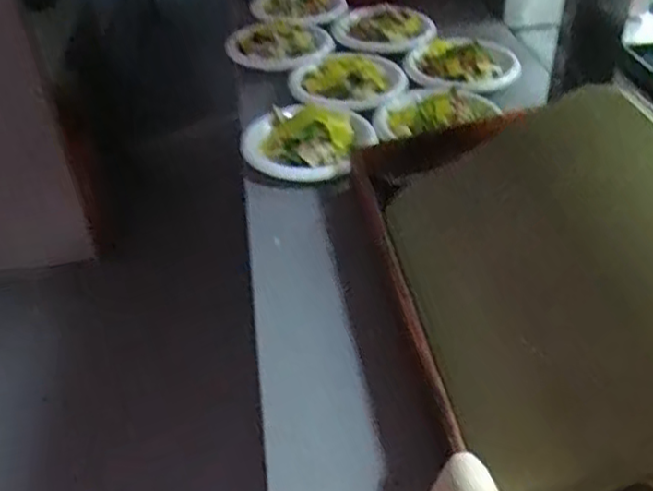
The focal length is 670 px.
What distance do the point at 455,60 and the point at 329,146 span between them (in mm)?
318

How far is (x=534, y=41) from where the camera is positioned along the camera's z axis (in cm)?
165.0

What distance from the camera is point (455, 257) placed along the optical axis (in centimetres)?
93.7

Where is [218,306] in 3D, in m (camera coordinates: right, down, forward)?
(-0.206, 0.117, 1.284)

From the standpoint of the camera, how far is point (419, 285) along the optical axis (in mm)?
953

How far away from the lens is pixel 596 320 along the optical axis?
2.829 feet

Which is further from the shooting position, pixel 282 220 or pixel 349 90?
pixel 349 90

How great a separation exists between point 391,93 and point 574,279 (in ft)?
1.587

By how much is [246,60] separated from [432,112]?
0.532 metres

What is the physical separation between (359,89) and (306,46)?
0.895 ft

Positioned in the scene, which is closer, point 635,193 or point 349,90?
point 635,193

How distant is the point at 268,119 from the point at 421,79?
12.49 inches

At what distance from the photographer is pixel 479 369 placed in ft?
3.067

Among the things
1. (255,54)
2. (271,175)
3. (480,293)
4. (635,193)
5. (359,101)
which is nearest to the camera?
(635,193)

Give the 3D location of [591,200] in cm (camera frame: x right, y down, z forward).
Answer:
(33.9, -5.7, 86.2)

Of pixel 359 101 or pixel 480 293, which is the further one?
pixel 359 101

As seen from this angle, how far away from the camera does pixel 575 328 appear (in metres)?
0.874

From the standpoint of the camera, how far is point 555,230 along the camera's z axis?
883 mm

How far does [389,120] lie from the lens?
1.102 meters

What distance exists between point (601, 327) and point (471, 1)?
2.598ft

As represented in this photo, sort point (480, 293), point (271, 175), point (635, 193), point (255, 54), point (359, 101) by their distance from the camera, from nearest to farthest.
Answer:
point (635, 193) < point (480, 293) < point (271, 175) < point (359, 101) < point (255, 54)

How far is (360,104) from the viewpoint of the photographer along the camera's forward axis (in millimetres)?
1129

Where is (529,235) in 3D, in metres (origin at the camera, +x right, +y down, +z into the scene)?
(0.272, -0.013, 0.903)
